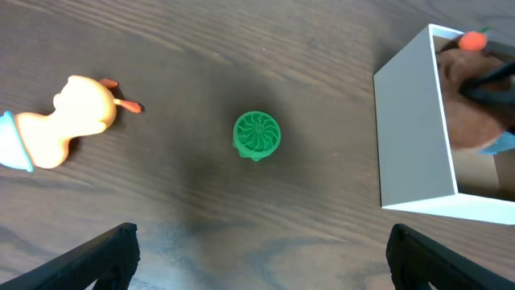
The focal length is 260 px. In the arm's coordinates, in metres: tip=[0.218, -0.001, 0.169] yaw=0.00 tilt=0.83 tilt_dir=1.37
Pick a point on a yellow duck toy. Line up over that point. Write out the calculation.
Yellow duck toy: pixel (69, 121)
Where the gripper would land: (219, 239)
Error right in the image: about -0.144 m
Error up in the image: about 0.099 m
Image right, in the arm's axes = (cos(yaw), sin(yaw)) = (cos(0.00), sin(0.00)) = (1.000, 0.000)
Image up, in the arm's axes = (-sin(yaw), cos(yaw)) = (0.000, 1.000)
Move = error right * image right + error up * image up = -0.144 * (1.000, 0.000) + 0.099 * (0.000, 1.000) = (-0.144, 0.099) m
Goal = tip + move = (0.218, -0.001) + (-0.144, 0.099) = (0.074, 0.098) m
Length of the move = sqrt((-0.144)^2 + 0.099^2) = 0.175 m
Lined up before the move (within 0.02 m)? 0.175 >= 0.02, so no
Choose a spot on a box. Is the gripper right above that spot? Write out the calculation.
Box: pixel (414, 133)
Where the gripper would land: (219, 239)
Error right in the image: about 0.191 m
Error up in the image: about 0.106 m
Image right, in the arm's axes = (cos(yaw), sin(yaw)) = (cos(0.00), sin(0.00)) = (1.000, 0.000)
Image up, in the arm's axes = (-sin(yaw), cos(yaw)) = (0.000, 1.000)
Move = error right * image right + error up * image up = 0.191 * (1.000, 0.000) + 0.106 * (0.000, 1.000) = (0.191, 0.106) m
Goal = tip + move = (0.218, -0.001) + (0.191, 0.106) = (0.409, 0.105) m
Length of the move = sqrt(0.191^2 + 0.106^2) = 0.218 m
Lined up (within 0.02 m)? 0.218 >= 0.02, so no
